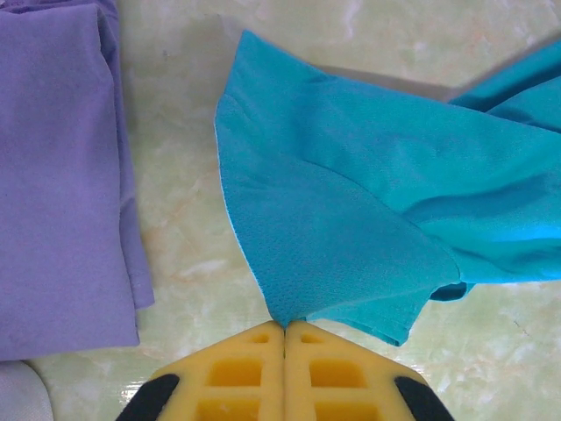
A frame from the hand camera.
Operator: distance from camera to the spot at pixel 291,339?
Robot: 0.078 m
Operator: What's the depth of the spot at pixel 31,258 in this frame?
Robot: 0.182 m
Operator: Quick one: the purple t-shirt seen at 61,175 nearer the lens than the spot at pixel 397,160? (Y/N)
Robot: Y
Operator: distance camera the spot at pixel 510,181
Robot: 0.223 m
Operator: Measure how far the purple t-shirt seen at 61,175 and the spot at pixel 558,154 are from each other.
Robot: 0.300 m
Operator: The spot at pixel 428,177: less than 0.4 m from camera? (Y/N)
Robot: Y
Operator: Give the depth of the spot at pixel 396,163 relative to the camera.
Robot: 0.218 m
